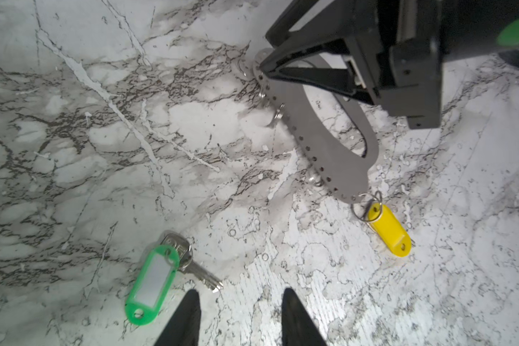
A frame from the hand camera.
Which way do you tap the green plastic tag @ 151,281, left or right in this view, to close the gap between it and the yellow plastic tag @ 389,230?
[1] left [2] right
2
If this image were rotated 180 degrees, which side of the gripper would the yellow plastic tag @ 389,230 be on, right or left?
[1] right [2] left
2
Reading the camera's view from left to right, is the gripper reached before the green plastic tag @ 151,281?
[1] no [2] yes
1
